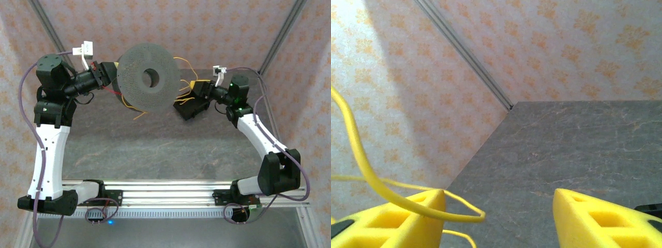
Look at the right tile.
Tell me how far into the scene point (545, 83) sits, measured from the camera.
(A) 67 cm (B) 40 cm
=> A
I'm checking: point (569, 145) further than 80 cm from the camera?
(A) Yes (B) No
=> B
Measure how far point (363, 23) and point (552, 173) are from each other.
(A) 74 cm (B) 16 cm (C) 157 cm (D) 35 cm
=> A
From where this photo was taken, how far away is point (555, 26)?
(A) 48 cm (B) 22 cm
=> A
If I drew a straight line from point (460, 26) to point (617, 22), how long would it be?
(A) 52 cm (B) 84 cm
=> A
Which sits in front relative to the camera, point (460, 26) or point (552, 173)?
(A) point (552, 173) (B) point (460, 26)
=> A
Which is closer: point (363, 23), point (617, 22)?
(A) point (617, 22) (B) point (363, 23)
=> A
Estimate the distance that separates point (555, 26) and point (569, 145).
(A) 30 cm (B) 17 cm
=> A
